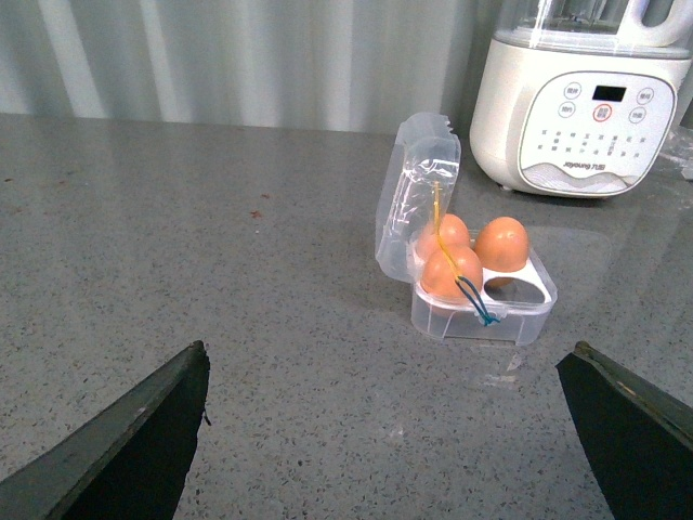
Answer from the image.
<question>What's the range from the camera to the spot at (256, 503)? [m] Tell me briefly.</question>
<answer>0.204 m or so.</answer>
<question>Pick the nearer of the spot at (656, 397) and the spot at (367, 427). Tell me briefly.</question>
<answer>The spot at (656, 397), by the look of it.</answer>
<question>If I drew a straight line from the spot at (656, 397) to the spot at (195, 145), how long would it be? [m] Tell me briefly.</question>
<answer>I'd say 0.682 m.</answer>
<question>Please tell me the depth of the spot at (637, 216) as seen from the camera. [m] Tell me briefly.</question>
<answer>Close to 0.511 m.</answer>
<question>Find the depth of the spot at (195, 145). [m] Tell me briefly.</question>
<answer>0.661 m, roughly.</answer>
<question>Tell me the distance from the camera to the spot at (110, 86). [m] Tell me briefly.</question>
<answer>0.716 m from the camera.</answer>
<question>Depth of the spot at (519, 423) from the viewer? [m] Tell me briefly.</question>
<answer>Close to 0.250 m.</answer>
